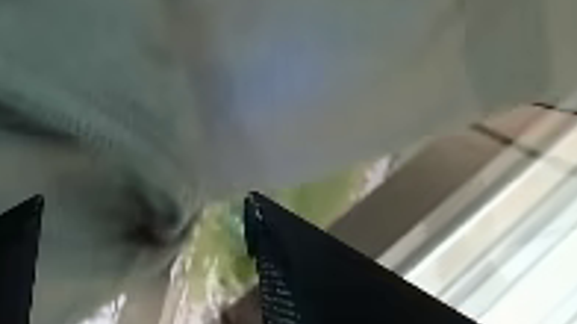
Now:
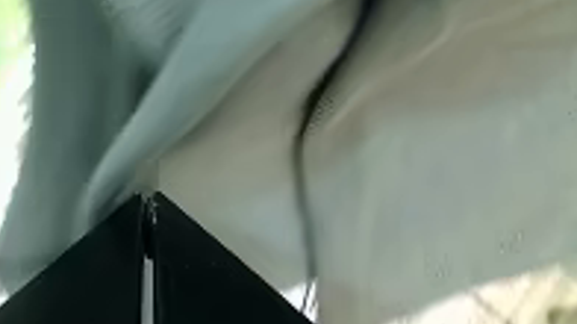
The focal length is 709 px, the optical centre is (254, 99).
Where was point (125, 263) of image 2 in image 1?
on the gripper
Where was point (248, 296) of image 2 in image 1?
on the gripper
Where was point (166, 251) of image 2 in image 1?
on the gripper
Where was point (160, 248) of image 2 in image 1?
on the gripper
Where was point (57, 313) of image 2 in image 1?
on the gripper
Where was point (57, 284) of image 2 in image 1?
on the gripper
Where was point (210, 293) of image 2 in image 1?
on the gripper
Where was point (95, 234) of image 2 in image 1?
on the gripper
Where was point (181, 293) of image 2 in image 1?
on the gripper
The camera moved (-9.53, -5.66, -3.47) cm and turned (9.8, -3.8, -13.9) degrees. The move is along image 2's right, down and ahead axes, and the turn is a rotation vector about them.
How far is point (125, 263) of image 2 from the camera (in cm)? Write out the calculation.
In image 1: it moves with the camera, so can't triangulate
Depth by eye ≈ 12.4 cm
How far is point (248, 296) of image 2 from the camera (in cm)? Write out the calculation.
In image 1: it moves with the camera, so can't triangulate
Depth by eye ≈ 11.0 cm
